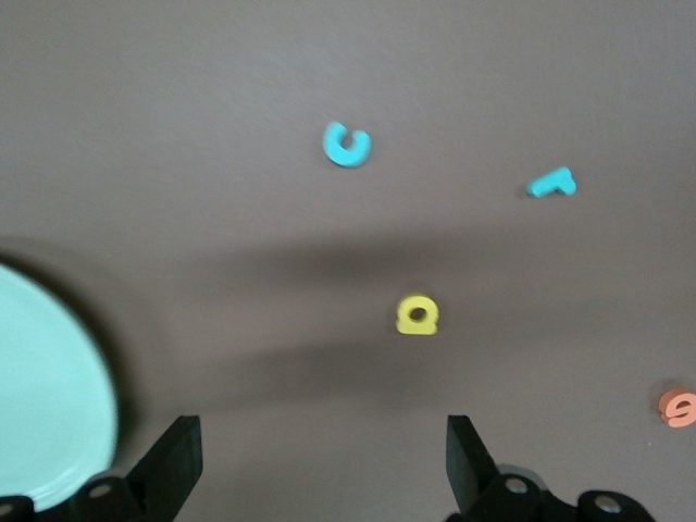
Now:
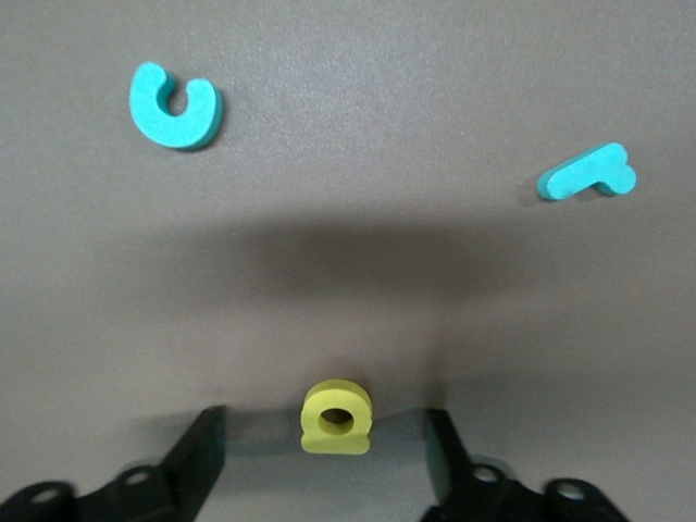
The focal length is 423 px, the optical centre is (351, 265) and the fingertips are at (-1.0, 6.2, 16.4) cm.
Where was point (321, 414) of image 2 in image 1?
[409, 310]
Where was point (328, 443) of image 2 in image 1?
[413, 327]
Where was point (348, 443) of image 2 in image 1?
[424, 327]
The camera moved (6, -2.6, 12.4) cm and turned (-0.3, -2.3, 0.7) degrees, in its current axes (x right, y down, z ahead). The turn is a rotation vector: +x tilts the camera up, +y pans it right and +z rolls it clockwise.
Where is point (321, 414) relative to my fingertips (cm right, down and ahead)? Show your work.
Same point in image 1: (409, 310)
Lens distortion: small
Corrected for the turn = (409, 310) rotated by (0.3, 2.3, -0.7) degrees = (427, 307)
Disparity in y = 307 - 414 = -107 px
Pixels from centre = 307 - 265 = 42 px
Depth = (focal length · move down - pixels from centre · move ahead) / disparity = (423 · (-2.6) - 42 · 12.4) / (-107) = (-1099.8 - 520.8) / (-107) = -1620.6 / (-107) = 15.1 cm
Right of the camera = (x - centre x) · depth / focal length = (321 - 351) · 15.1 / 423 = -1.1 cm
Down from the camera = (y - centre y) · depth / focal length = (414 - 265) · 15.1 / 423 = 5.3 cm
Offset = (right, down, depth) - fingertips = (-1.1, 5.3, 15.1) - (-1.0, 6.2, 16.4) = (-0.1, -0.9, -1.3) cm
Is that point where the fingertips would close? maybe
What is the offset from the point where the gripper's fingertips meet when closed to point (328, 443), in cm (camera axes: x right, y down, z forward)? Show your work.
Same point in image 1: (413, 327)
Lens distortion: small
Corrected for the turn = (413, 327) rotated by (0.3, 2.3, -0.7) degrees = (431, 324)
Disparity in y = 324 - 443 = -119 px
Pixels from centre = 324 - 265 = 59 px
Depth = (focal length · move down - pixels from centre · move ahead) / disparity = (423 · (-2.6) - 59 · 12.4) / (-119) = (-1099.8 - 731.6) / (-119) = -1831.4 / (-119) = 15.4 cm
Right of the camera = (x - centre x) · depth / focal length = (328 - 351) · 15.4 / 423 = -0.8 cm
Down from the camera = (y - centre y) · depth / focal length = (443 - 265) · 15.4 / 423 = 6.5 cm
Offset = (right, down, depth) - fingertips = (-0.8, 6.5, 15.4) - (-1.0, 6.2, 16.4) = (0.2, 0.3, -1.0) cm
Is that point where the fingertips would close? yes
